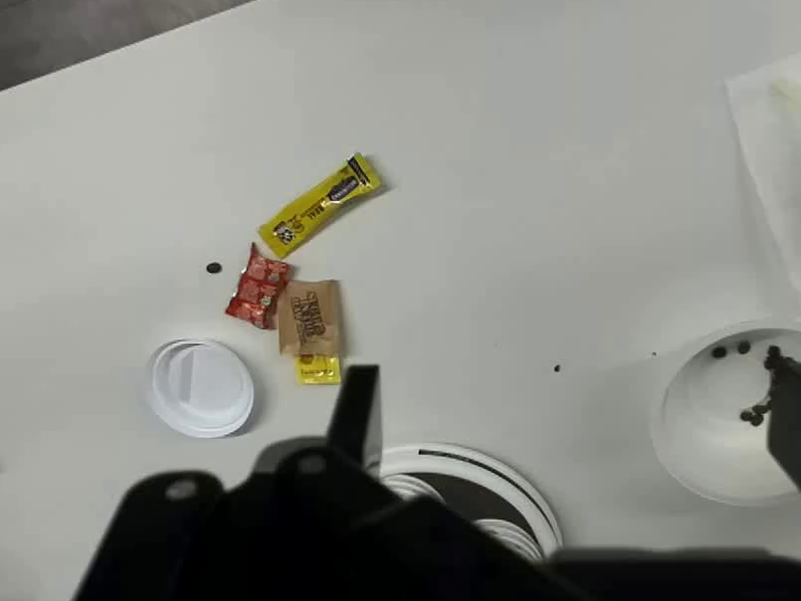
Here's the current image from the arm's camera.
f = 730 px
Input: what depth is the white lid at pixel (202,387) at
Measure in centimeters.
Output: 62
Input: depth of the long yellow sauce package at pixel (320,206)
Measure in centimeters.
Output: 54
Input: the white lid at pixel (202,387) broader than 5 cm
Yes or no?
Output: Yes
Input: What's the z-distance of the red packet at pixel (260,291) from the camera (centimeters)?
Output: 58
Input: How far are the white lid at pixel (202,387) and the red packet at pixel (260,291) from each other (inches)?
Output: 4
